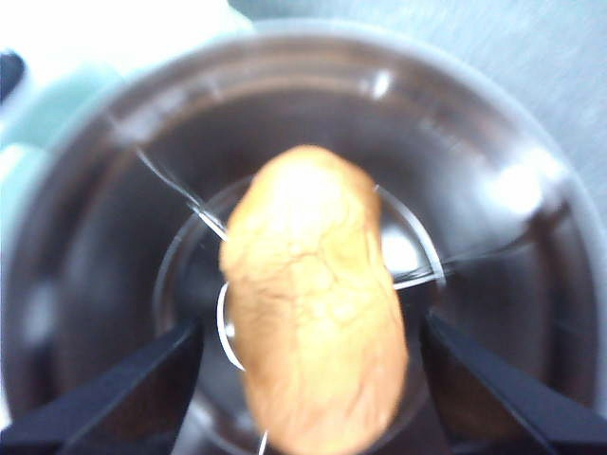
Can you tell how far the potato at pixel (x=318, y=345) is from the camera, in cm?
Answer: 10.8 centimetres.
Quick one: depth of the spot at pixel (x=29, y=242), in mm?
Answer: 107 millimetres.
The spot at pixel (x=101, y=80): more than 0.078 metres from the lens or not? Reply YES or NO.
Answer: YES.
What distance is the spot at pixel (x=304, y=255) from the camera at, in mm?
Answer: 112 millimetres.
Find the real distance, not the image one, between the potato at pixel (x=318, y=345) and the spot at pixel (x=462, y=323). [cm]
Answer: 7.0 centimetres.
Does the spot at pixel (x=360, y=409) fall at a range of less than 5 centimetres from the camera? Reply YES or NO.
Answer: NO.
